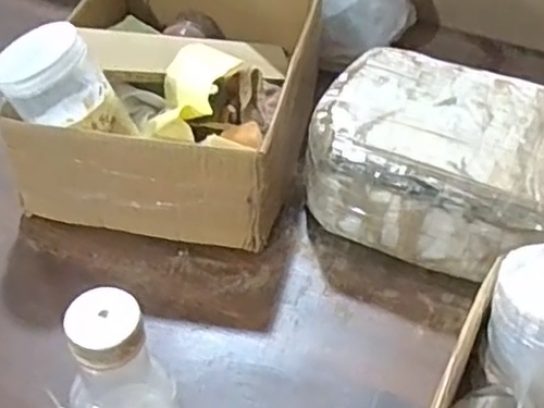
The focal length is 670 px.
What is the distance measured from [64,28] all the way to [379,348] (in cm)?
37.9

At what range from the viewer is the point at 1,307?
586mm

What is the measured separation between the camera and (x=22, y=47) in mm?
560

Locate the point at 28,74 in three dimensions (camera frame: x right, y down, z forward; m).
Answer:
(-0.202, -0.107, 0.549)

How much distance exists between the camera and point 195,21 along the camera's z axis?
0.788 m

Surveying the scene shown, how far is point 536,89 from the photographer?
2.153 ft

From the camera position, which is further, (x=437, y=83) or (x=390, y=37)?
(x=390, y=37)

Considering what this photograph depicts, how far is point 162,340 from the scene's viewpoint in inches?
22.26

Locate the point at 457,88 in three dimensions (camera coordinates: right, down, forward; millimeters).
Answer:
(176, -110, 657)

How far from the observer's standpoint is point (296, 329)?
584 mm

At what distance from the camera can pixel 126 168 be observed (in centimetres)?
58.0

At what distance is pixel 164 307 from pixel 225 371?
85mm

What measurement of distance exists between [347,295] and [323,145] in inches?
5.41

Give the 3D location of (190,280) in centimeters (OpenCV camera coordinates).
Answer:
(-7.6, 7.1, 61.6)

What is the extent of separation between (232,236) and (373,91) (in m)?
0.195

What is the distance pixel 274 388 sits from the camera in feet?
1.785

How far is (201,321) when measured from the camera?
58.9 cm

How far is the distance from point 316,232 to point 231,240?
0.089 m

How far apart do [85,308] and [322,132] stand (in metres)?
0.327

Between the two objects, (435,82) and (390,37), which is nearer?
(435,82)
